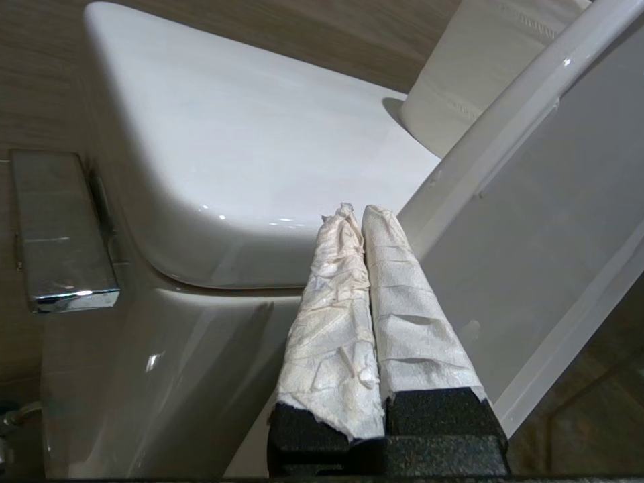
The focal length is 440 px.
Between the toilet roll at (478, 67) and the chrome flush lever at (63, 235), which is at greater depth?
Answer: The toilet roll.
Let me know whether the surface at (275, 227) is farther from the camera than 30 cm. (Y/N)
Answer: N.
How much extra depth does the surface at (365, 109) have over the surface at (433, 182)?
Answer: 13.6 cm.
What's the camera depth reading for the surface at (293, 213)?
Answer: 14.5 cm.
